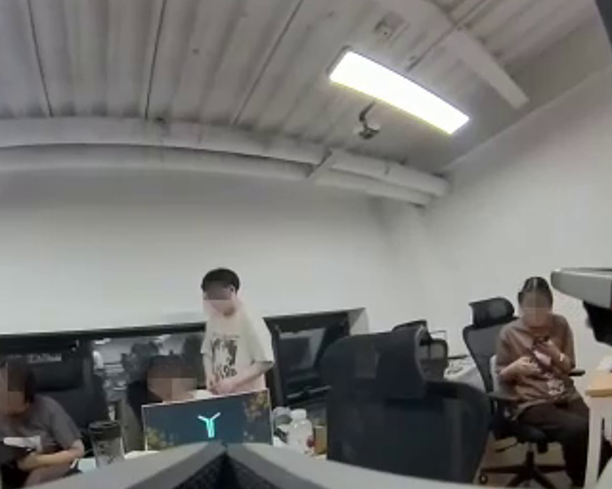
Verify: the surface at 417,316 has smaller depth from the camera than the surface at 173,258. Return JSON.
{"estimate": false}
Tell me if the surface at 25,356 is nearer to the camera than 3 metres. Return JSON.
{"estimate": true}
Guess how far the surface at 75,109 is from the lens. In metres, please. Return JSON.
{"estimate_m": 1.50}
Let me know the depth of the surface at 289,184. In metres, please. Return JSON.
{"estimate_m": 2.74}
Which would the camera see as farther away: the surface at 389,193 or the surface at 29,191? Return JSON.
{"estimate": "surface at 389,193"}
How far apart, point to point, are the surface at 289,184 and the surface at 173,258, in metres? Return JSON.
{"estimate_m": 1.31}
Distance of the surface at 29,191 relative to the surface at 417,316, in metres? Return JSON.
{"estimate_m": 3.51}
Kindly provide the distance between the surface at 389,193 and the surface at 25,356. In metres, please. Return JSON.
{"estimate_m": 3.17}
